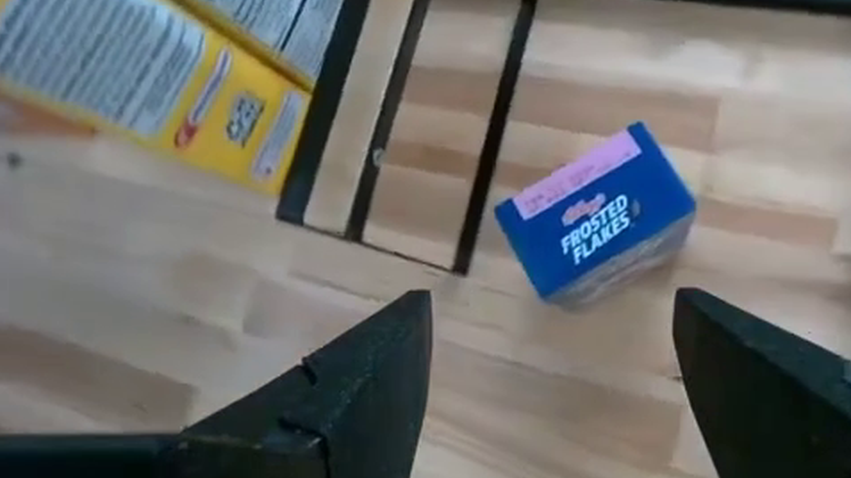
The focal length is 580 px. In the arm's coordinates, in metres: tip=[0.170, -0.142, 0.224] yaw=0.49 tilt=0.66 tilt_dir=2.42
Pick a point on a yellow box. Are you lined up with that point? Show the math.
Yellow box: at (59, 45)
Where the gripper would land if lowered straight down: (633, 344)
Offset right in the picture ≈ -0.120 m
Offset up in the picture ≈ 0.065 m
Picture right, in the arm's axes = (cos(yaw), sin(yaw)) = (cos(0.49), sin(0.49)) = (0.882, 0.471)
Picture up, in the arm's axes = (-sin(yaw), cos(yaw)) = (-0.471, 0.882)
Move = offset right × picture right + offset up × picture up = -0.120 × (0.882, 0.471) + 0.065 × (-0.471, 0.882) = (-0.136, 0.001) m
Target = tip + move = (0.170, -0.142) + (-0.136, 0.001) = (0.034, -0.141) m
Distance to move = √((-0.136)² + 0.001²) = 0.136 m
Lined up (within 0.02 m)? 0.136 ≥ 0.02, so no
